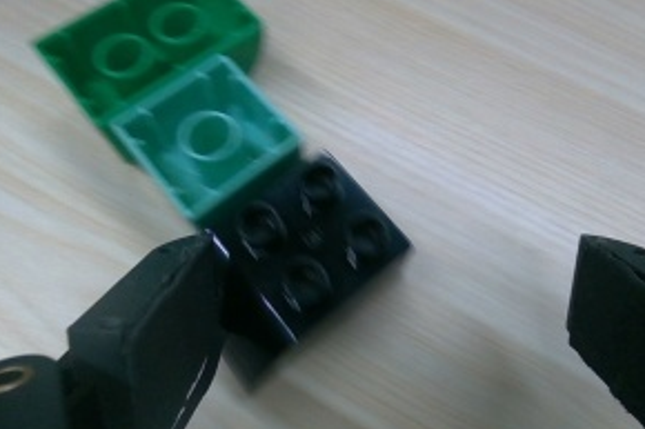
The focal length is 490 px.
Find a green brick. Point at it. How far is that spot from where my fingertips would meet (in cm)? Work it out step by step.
Where the fingertips would meet: at (388, 256), depth ≈ 11.2 cm
Green brick: at (176, 23), depth ≈ 12.7 cm
Ahead = object depth - fingertip depth = 12.7 - 11.2 = 1.5 cm
Right of the fingertips ≈ -5.5 cm
Down from the fingertips ≈ -6.1 cm
Straight-line distance = sqrt(ahead^2 + right^2 + down^2) = sqrt(1.5^2 + (-5.5)^2 + (-6.1)^2) = 8.3 cm
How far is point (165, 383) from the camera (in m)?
0.071
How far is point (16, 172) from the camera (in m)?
0.132
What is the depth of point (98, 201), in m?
0.130
